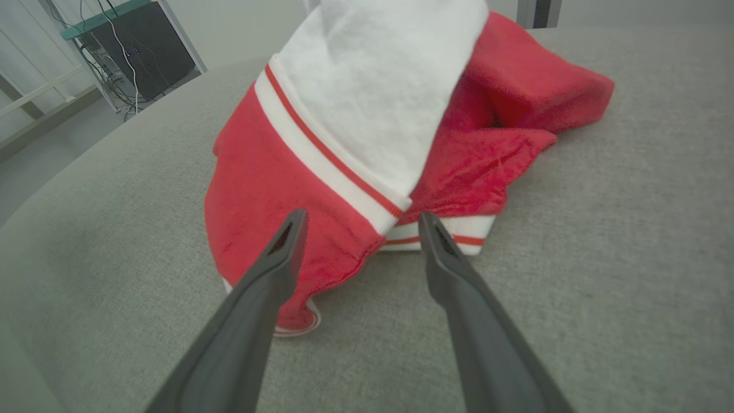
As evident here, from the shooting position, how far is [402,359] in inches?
4.47

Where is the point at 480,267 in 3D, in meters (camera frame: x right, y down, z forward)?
(0.053, 0.029, 0.126)

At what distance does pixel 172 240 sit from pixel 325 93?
0.161 meters

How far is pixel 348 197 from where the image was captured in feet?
0.359

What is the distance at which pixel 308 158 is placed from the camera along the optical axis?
118 mm

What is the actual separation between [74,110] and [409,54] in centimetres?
325.2

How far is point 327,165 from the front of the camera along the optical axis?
4.53 inches

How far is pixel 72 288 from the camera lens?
0.659ft

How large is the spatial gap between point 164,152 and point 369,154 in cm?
28.3

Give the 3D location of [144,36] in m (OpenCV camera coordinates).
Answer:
(-1.382, -1.050, 1.708)

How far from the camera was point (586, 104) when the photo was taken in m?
0.145

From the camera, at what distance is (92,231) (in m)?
0.238

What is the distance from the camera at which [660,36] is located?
233 mm

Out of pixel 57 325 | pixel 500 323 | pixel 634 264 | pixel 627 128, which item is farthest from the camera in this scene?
pixel 57 325

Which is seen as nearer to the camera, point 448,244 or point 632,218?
point 448,244

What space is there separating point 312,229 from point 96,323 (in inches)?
6.90

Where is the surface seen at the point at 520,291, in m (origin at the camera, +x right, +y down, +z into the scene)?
(0.065, 0.037, 0.116)

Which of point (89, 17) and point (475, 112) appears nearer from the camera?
point (475, 112)

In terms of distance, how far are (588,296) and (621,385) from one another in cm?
3.1

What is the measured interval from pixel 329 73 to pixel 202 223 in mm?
144

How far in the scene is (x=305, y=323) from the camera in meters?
0.120

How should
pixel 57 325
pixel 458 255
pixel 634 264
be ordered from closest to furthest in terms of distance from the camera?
pixel 458 255 < pixel 634 264 < pixel 57 325

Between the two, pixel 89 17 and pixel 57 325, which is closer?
pixel 57 325
